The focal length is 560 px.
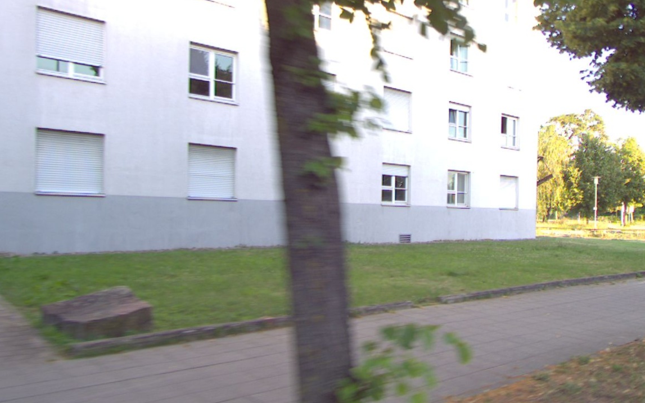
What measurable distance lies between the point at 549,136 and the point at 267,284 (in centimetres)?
5534

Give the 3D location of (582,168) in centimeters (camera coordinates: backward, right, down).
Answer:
(-5649, 2670, -328)

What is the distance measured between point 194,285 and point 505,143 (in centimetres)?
1975

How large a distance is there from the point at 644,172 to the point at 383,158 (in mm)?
59056

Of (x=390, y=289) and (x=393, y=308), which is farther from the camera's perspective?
(x=390, y=289)

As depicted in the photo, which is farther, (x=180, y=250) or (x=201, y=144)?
(x=201, y=144)

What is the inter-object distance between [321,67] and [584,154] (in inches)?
2437

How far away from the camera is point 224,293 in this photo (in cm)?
827

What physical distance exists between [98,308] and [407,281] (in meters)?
5.36

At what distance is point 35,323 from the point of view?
627 cm

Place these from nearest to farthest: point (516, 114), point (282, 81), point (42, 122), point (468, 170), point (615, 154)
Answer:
1. point (282, 81)
2. point (42, 122)
3. point (468, 170)
4. point (516, 114)
5. point (615, 154)

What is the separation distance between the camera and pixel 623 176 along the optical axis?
57578mm

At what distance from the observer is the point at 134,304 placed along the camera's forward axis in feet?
19.5

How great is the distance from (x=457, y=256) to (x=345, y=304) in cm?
767

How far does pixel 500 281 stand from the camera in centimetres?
1020

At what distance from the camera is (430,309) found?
763 cm

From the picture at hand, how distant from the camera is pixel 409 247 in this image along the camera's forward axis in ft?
57.3

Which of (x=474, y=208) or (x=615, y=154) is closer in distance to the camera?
(x=474, y=208)

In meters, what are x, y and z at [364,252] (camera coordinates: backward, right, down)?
(-15.06, 1.15, 1.32)

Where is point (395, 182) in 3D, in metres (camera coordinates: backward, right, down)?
(-20.78, 2.75, -0.66)

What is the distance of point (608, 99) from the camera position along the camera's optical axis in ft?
30.7

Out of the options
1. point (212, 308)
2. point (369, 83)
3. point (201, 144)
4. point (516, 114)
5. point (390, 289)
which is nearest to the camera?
point (369, 83)

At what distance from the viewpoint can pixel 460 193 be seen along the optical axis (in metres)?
23.3
